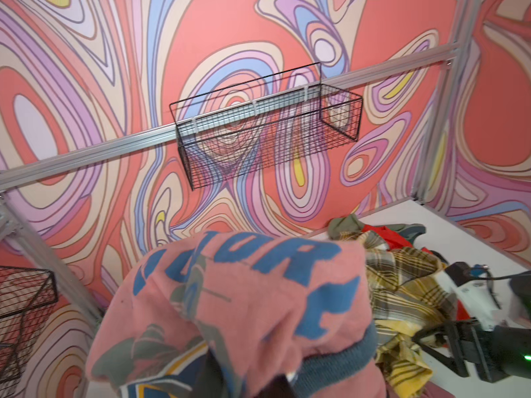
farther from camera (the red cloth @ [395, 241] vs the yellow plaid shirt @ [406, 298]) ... the red cloth
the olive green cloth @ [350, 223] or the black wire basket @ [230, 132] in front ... the black wire basket
